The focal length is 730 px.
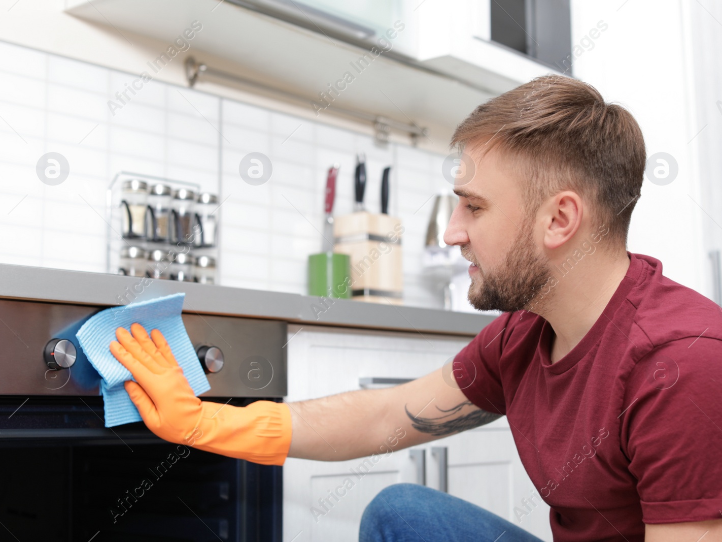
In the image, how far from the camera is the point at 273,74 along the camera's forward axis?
1872 millimetres

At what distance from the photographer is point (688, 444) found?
767mm

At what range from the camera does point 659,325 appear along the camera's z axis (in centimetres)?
87

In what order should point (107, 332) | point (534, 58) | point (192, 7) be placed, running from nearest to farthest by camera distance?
point (107, 332) → point (192, 7) → point (534, 58)

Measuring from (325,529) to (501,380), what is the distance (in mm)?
388

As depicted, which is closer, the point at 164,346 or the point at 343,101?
the point at 164,346

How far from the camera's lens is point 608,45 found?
78.9 inches

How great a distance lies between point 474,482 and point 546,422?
532 millimetres

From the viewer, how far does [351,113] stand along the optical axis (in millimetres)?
2064

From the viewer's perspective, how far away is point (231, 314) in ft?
3.61

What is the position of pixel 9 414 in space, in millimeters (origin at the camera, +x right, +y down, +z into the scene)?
(-432, 176, 897)

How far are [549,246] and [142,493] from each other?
0.70 metres

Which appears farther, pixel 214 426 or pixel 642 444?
pixel 214 426

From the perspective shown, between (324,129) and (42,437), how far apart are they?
4.20 feet

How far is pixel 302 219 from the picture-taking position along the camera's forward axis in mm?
1919

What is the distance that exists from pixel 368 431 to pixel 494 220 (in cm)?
40

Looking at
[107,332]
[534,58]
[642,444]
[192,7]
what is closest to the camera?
[642,444]

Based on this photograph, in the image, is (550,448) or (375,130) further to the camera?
(375,130)

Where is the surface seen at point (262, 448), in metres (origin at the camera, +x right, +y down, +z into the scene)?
(-0.14, 0.26, 1.07)

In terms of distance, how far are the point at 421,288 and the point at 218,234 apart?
0.70 m

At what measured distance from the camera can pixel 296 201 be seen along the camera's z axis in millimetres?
1912

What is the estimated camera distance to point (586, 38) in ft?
6.85

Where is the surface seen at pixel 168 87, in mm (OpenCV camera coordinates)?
(-447, -426, 1699)
